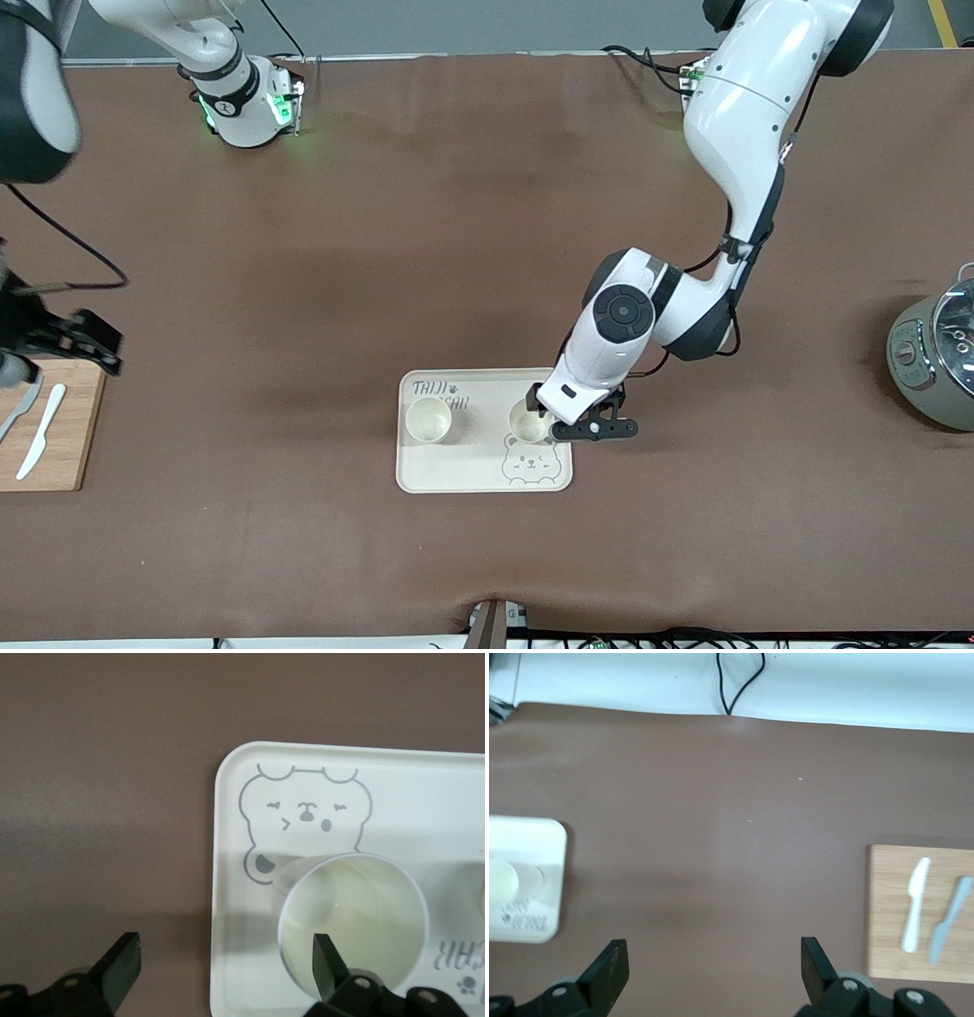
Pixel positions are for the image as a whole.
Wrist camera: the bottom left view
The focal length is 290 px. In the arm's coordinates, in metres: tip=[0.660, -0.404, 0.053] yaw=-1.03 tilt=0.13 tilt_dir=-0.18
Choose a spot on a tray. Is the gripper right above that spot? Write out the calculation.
Tray: pixel (227, 880)
Where the gripper would land: (224, 922)
Offset right in the image ≈ 0.002 m
Offset up in the image ≈ 0.031 m
Image right, in the arm's axes = (cos(yaw), sin(yaw)) = (cos(-1.03), sin(-1.03)) = (0.515, -0.857)
Image up, in the arm's axes = (-sin(yaw), cos(yaw)) = (0.857, 0.515)
Move = offset right · image right + offset up · image up = 0.002 · (0.515, -0.857) + 0.031 · (0.857, 0.515) = (0.028, 0.014) m
Goal = tip + move = (0.660, -0.404) + (0.028, 0.014) = (0.688, -0.390) m
Length of the move = √(0.028² + 0.014²) = 0.031 m
Lined up (within 0.02 m)? 0.031 ≥ 0.02, so no
